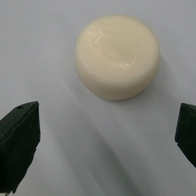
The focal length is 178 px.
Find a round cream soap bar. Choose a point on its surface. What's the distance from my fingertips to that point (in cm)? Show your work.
Where the fingertips would meet: pixel (104, 108), depth ≈ 11.2 cm
Round cream soap bar: pixel (117, 56), depth ≈ 13.0 cm
Ahead = object depth - fingertip depth = 13.0 - 11.2 = 1.8 cm
Right of the fingertips ≈ 1.1 cm
Down from the fingertips ≈ -3.7 cm
Straight-line distance = √(ahead² + right² + down²) = √(1.8² + 1.1² + (-3.7)²) = 4.3 cm
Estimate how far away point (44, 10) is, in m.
0.185
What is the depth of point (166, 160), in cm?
14.0
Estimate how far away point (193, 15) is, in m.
0.171
